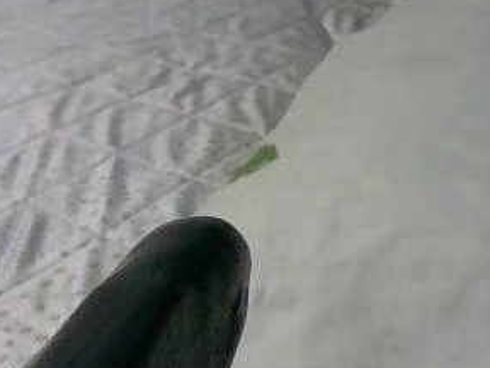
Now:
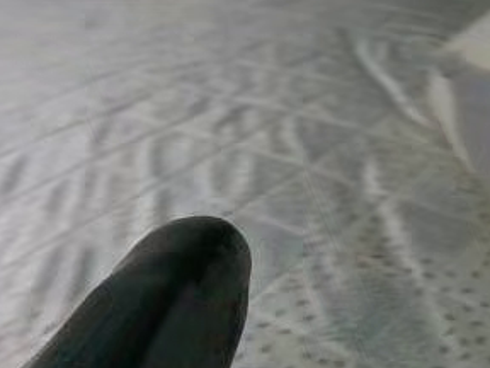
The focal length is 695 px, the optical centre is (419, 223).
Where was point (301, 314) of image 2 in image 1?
hidden
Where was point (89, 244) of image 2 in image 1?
[43, 212]
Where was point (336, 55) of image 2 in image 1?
[300, 27]
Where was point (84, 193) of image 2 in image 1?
[40, 162]
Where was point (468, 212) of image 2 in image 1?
hidden
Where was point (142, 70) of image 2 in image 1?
[105, 43]
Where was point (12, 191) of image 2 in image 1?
out of view
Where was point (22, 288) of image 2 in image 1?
out of view
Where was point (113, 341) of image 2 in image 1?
on the gripper
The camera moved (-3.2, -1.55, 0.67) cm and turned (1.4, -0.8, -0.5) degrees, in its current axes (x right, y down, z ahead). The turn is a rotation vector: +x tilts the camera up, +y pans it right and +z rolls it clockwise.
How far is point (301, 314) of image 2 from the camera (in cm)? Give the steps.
Match in image 1: hidden, so can't triangulate
Depth by eye ≈ 49.7 cm
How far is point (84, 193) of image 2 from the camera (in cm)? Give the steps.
Match in image 1: (40, 162)
Lens distortion: small
Without the rotation = (40, 162) rotated by (-1.4, 0.8, 0.5) degrees = (54, 176)
Parallax in x = 54 - 84 = -30 px
Pixels from centre = 54 - 419 = -365 px
Depth = (focal length × move right - pixels from centre × move ahead) / parallax = (695 × (-3.2) - (-365) × 0.67) / (-30) = (-2224 - (-244.55)) / (-30) = -1979.45 / (-30) = 66.0 cm
